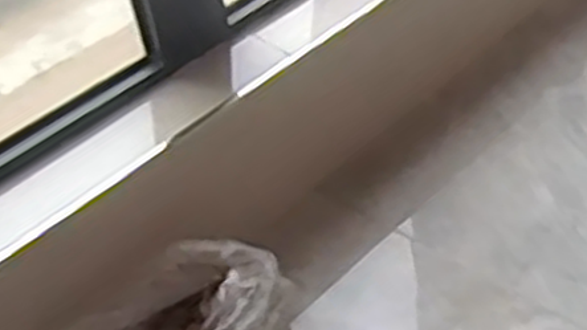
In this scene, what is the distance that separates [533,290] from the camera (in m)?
1.352

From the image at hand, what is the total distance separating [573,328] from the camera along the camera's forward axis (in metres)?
1.293

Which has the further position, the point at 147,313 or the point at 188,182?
the point at 188,182

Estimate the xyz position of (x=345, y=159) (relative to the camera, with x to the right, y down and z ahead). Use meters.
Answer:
(0.093, -0.009, 1.691)

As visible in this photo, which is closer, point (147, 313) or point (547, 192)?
point (147, 313)

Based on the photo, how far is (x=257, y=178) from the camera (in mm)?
1612

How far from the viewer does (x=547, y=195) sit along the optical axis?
1522 mm

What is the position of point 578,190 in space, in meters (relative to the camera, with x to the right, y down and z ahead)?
(0.468, 0.041, 1.521)

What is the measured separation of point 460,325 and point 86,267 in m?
0.572

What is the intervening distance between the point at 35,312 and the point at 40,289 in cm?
3.4

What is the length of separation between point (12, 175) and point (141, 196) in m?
0.212

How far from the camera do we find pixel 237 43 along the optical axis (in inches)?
59.10

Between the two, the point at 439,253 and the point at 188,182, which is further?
the point at 188,182

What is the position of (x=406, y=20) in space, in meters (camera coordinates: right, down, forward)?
(0.222, -0.284, 1.852)

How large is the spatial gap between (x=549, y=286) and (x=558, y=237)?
4.39 inches

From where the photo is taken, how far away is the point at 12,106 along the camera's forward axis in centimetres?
137.2

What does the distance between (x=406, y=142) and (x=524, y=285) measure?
46.4 cm

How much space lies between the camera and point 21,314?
1.385m

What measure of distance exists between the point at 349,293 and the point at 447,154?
1.248ft

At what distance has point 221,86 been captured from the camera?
1518 mm

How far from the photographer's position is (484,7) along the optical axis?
1945 mm
